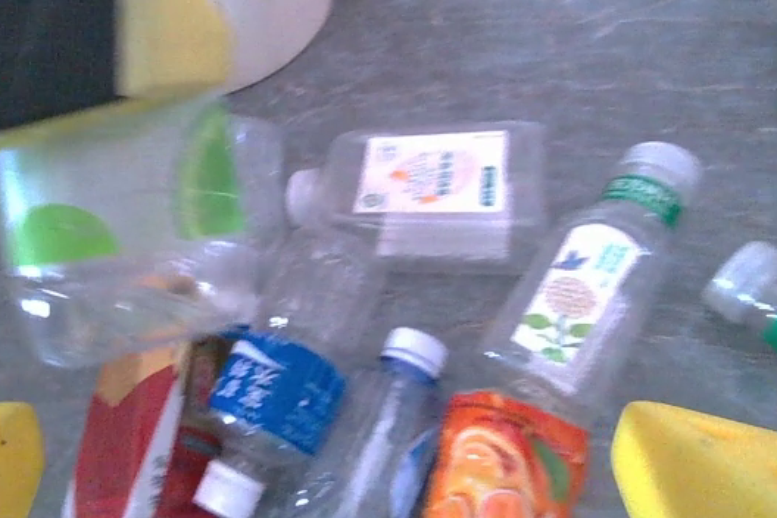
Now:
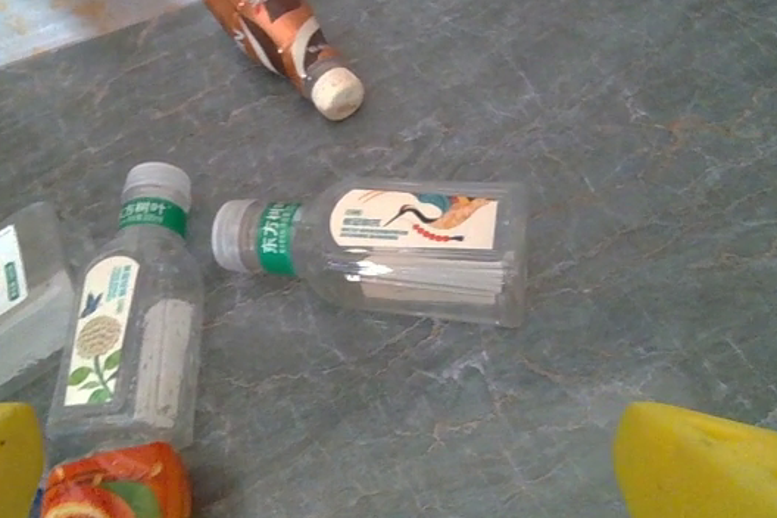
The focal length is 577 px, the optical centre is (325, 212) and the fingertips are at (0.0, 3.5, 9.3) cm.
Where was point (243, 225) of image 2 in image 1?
[775, 281]
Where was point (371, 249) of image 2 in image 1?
out of view
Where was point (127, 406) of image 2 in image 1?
[578, 383]
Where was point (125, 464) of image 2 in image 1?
[554, 433]
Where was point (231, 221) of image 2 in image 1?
[762, 268]
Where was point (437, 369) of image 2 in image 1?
out of view
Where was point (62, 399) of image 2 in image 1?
[510, 330]
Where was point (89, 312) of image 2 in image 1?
[566, 268]
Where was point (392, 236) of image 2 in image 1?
out of view
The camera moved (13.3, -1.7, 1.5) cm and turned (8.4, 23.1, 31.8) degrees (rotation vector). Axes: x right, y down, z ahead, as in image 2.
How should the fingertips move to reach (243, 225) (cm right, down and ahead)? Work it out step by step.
Match in image 1: (775, 281)
Lens distortion: small
With the camera's turn undone = (775, 281) rotated by (-8.4, -23.1, -31.8) degrees = (483, 196)
Disparity in x = 483 - 243 = 240 px
Pixels from centre = 483 - 325 = 158 px
Depth = (focal length * move right - pixels from centre * move ahead) / disparity = (577 * 13.3 - 158 * 1.5) / 240 = (7674.1 - 237) / 240 = 7437.1 / 240 = 31.0 cm
Right of the camera = (x - centre x) * depth / focal length = (243 - 325) * 31.0 / 577 = -4.4 cm
Down from the camera = (y - centre y) * depth / focal length = (225 - 212) * 31.0 / 577 = 0.7 cm
Offset = (right, down, depth) - fingertips = (-4.4, 0.7, 31.0) - (0.0, 3.5, 9.3) = (-4.4, -2.8, 21.7) cm
Is that point where the fingertips would close? no
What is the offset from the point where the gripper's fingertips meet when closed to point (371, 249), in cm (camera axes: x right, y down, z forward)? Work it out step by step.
Match in image 1: out of view, so can't triangulate
Depth by eye: about 26.5 cm
Right of the camera = (x - centre x) * depth / focal length = (371 - 325) * 26.5 / 577 = 2.1 cm
Down from the camera = (y - centre y) * depth / focal length = (249 - 212) * 26.5 / 577 = 1.7 cm
Offset = (right, down, depth) - fingertips = (2.1, 1.7, 26.5) - (0.0, 3.5, 9.3) = (2.1, -1.8, 17.2) cm
Is that point where the fingertips would close? no
